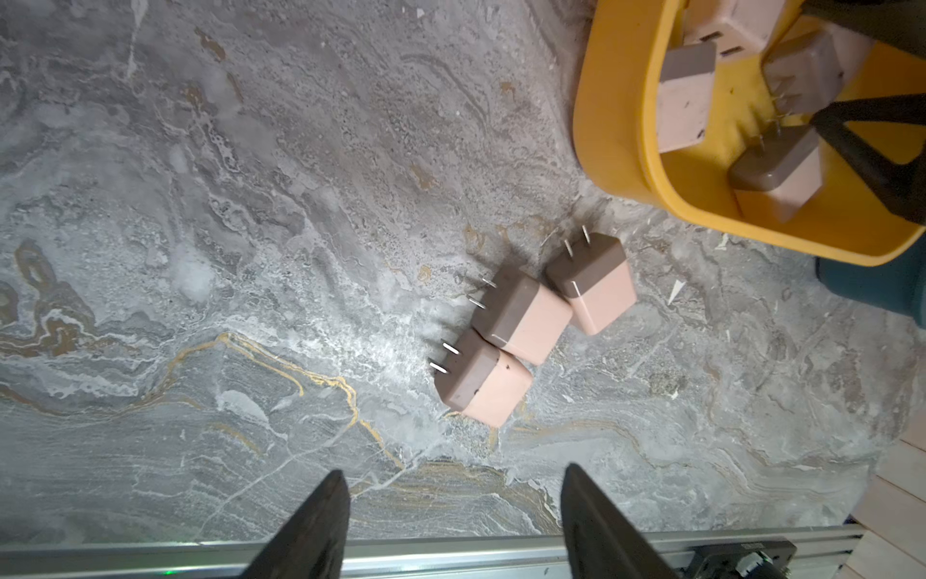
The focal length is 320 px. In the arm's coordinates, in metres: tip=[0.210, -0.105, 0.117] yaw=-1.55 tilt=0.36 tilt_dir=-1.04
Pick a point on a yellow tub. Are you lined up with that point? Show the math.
Yellow tub: at (632, 37)
Going straight down, the gripper lands at: (399, 336)
Error right in the picture ≈ 0.091 m
Error up in the picture ≈ 0.131 m
Picture right, in the arm's axes = (cos(yaw), sin(yaw)) = (cos(-1.55), sin(-1.55)) = (0.021, -1.000)
Picture up, in the arm's axes = (-sin(yaw), cos(yaw)) = (1.000, 0.021)
Move = error right × picture right + error up × picture up = 0.091 × (0.021, -1.000) + 0.131 × (1.000, 0.021) = (0.133, -0.088) m
New position = tip + move = (0.210, -0.105) + (0.133, -0.088) = (0.343, -0.193) m
Distance to move = √(0.133² + (-0.088)²) = 0.159 m
Lined up (within 0.02 m)? 0.159 ≥ 0.02, so no
